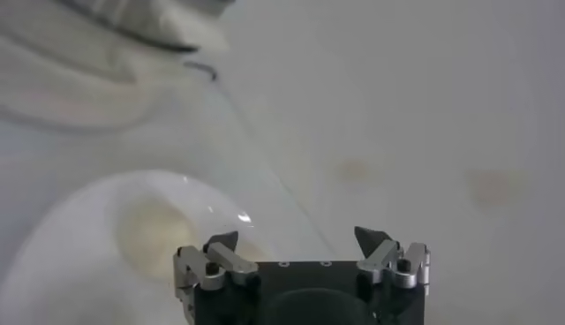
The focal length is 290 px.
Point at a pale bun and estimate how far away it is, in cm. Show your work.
Position in the image: (153, 228)
Opposite edges: (134, 266), (175, 208)
Span in the image = sqrt((175 - 134)**2 + (266 - 208)**2) = 71 px
Actual span ~ 8.6 cm
Distance = focal length * actual span / span in the image = 290 * 8.6 / 71 = 35.1 cm
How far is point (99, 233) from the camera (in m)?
0.281
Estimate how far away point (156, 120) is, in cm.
46.7
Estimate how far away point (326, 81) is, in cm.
59.2
